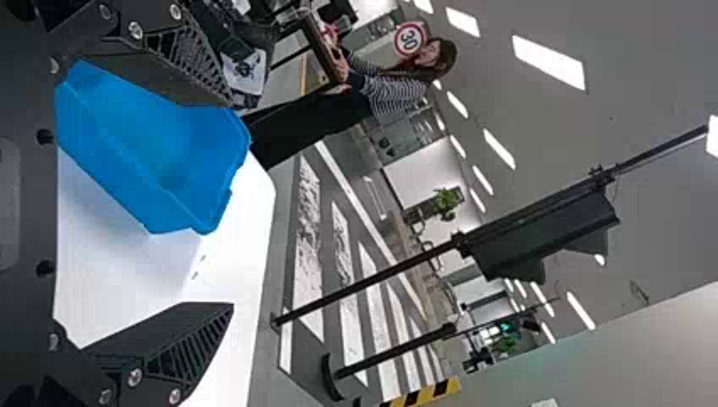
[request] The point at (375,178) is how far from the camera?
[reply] Depth: 622.6 centimeters.
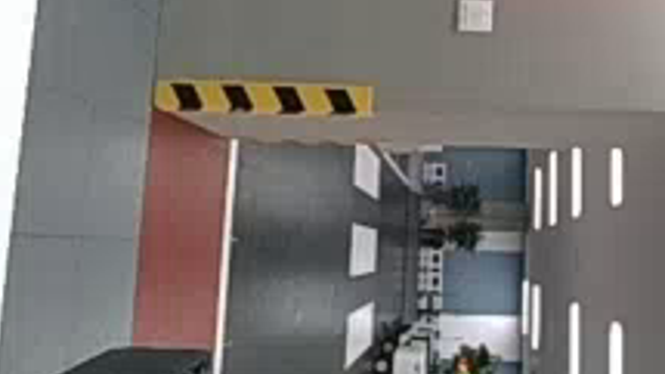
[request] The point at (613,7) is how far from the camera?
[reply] Depth: 221.1 centimeters.
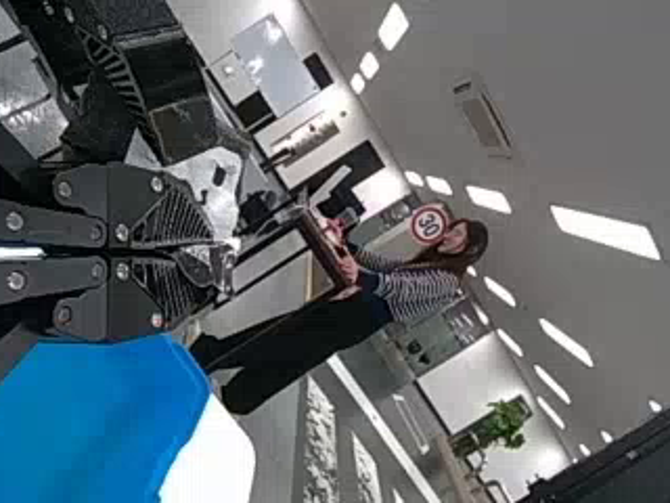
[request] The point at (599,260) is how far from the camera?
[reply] Depth: 357.5 centimeters.
